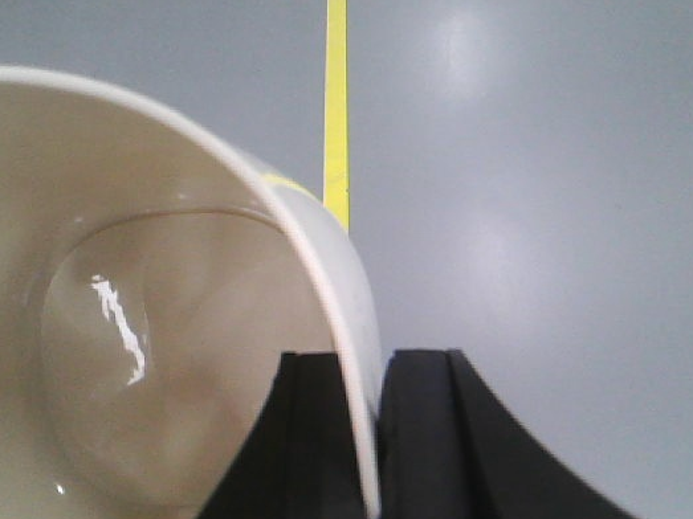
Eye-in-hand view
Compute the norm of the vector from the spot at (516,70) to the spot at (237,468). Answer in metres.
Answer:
Approximately 1.59 meters
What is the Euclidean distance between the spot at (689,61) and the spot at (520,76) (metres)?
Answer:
Approximately 0.43 meters
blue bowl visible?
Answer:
No
